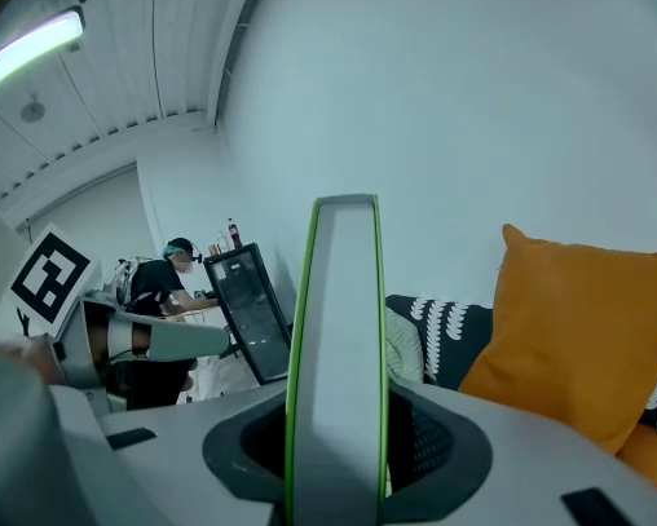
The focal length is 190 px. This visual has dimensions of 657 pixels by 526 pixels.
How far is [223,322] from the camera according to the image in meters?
2.021

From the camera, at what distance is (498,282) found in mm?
304

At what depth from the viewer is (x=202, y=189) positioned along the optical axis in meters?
2.051

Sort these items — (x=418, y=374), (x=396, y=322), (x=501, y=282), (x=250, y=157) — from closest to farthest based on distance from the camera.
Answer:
(x=501, y=282) < (x=418, y=374) < (x=396, y=322) < (x=250, y=157)

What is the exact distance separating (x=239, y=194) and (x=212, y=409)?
2.417m

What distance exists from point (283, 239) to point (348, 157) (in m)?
0.910

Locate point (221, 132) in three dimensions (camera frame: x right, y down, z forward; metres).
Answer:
(-1.350, -1.647, 2.120)

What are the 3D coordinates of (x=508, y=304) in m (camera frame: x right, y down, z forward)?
(0.310, 0.065, 0.252)

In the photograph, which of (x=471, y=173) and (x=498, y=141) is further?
(x=471, y=173)

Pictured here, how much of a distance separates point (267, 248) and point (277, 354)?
100.2 centimetres

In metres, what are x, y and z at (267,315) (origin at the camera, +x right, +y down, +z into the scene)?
(-0.430, 0.361, 1.302)

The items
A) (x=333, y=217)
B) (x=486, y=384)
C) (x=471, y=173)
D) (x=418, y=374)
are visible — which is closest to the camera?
(x=333, y=217)

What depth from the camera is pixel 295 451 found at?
0.062 meters

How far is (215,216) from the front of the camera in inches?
83.13

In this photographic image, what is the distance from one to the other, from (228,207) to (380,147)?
83.50 inches

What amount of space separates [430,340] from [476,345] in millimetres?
145

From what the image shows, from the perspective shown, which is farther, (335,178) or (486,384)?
(335,178)

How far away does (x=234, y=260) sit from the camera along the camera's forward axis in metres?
1.228

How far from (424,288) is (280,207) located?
1099mm

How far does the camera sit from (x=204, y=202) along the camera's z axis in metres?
2.062

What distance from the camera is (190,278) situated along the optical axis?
1.939m

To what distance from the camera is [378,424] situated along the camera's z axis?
0.065m

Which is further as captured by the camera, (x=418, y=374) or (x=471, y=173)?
(x=418, y=374)
